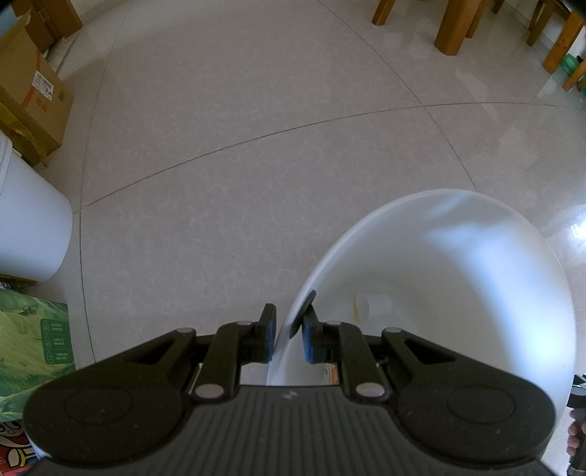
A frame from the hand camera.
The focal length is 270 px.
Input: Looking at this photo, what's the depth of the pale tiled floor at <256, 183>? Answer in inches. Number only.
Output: 15.1
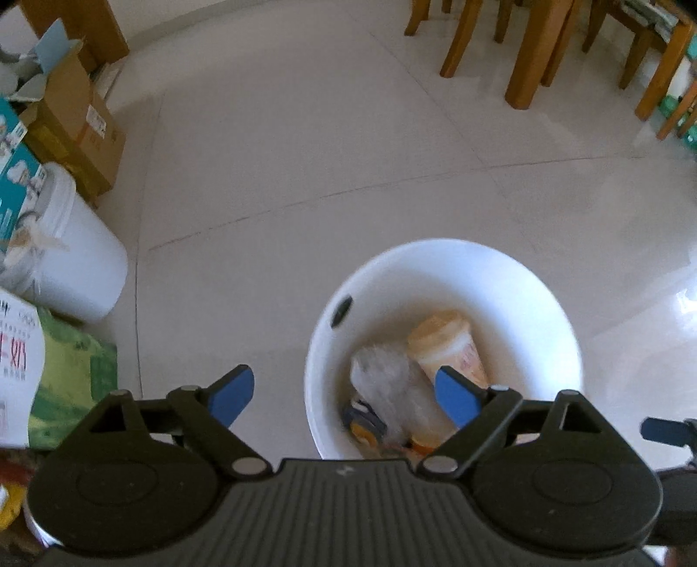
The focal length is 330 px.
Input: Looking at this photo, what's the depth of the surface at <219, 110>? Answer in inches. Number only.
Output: 25.5
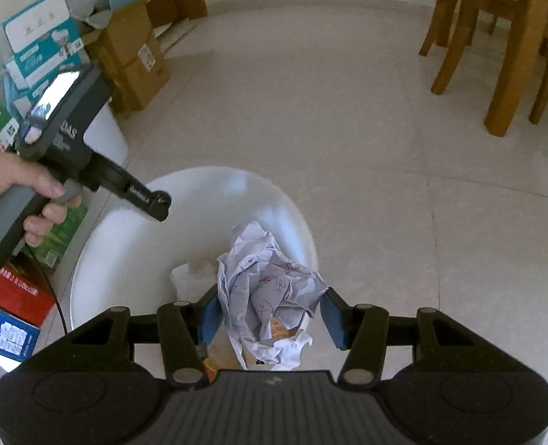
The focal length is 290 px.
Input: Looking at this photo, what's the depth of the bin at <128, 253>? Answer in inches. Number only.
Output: 11.0
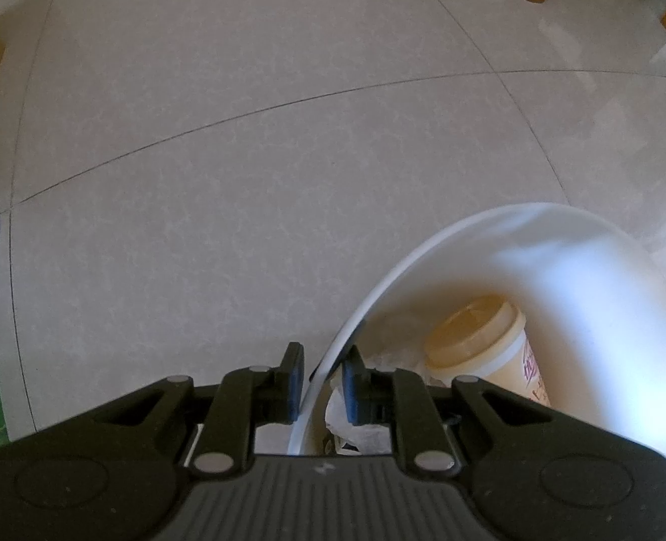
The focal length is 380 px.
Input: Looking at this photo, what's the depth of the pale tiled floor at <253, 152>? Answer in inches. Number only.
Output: 14.7
